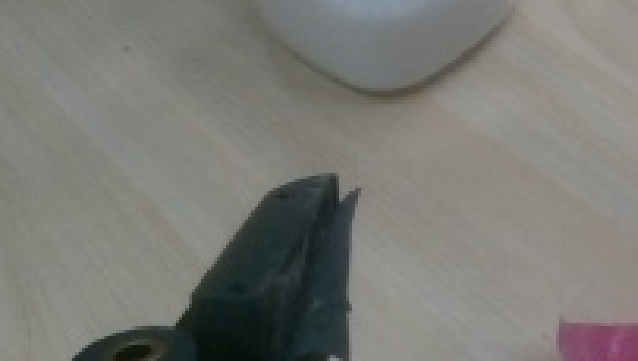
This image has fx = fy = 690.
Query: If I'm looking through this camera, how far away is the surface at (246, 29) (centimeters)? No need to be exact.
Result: 24 cm
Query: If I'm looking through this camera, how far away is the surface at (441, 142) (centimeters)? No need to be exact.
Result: 19 cm
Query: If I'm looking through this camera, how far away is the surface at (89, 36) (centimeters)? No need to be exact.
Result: 25 cm
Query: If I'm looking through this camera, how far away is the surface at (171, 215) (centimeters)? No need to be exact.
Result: 20 cm
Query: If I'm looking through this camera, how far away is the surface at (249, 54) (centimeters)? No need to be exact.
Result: 23 cm
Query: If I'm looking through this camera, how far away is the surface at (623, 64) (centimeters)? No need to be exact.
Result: 20 cm
